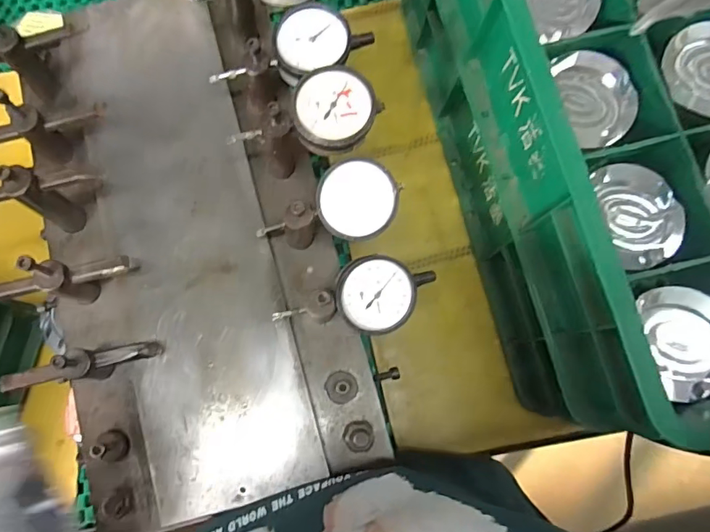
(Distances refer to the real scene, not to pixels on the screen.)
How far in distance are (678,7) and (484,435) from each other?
0.389 metres

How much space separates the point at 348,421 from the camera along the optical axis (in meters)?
0.343

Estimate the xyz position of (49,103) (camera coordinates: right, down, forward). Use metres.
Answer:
(-0.267, -0.142, 0.390)

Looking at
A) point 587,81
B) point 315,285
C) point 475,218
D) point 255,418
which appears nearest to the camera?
point 255,418

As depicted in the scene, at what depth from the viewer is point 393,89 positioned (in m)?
0.584

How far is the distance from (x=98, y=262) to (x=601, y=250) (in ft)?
1.173

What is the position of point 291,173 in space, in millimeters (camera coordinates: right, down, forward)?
(-54, -74, 387)

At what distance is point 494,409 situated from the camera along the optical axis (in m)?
0.528

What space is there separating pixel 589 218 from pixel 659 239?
92 millimetres

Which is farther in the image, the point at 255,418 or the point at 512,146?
the point at 512,146

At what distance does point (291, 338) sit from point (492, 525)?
0.183m

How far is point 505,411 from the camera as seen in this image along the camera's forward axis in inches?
20.89

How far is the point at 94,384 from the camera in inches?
12.94

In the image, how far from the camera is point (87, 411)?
0.324 metres

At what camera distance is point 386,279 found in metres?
0.338

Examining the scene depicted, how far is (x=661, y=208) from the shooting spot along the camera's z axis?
0.398 m

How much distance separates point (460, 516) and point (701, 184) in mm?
323

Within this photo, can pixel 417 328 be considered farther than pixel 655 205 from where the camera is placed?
Yes

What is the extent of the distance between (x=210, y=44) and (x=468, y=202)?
308mm

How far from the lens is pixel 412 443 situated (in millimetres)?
487

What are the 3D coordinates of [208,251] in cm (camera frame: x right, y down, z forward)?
(-11.5, -1.1, 35.5)

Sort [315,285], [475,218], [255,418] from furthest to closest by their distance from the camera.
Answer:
[475,218]
[315,285]
[255,418]

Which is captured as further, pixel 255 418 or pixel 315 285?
pixel 315 285
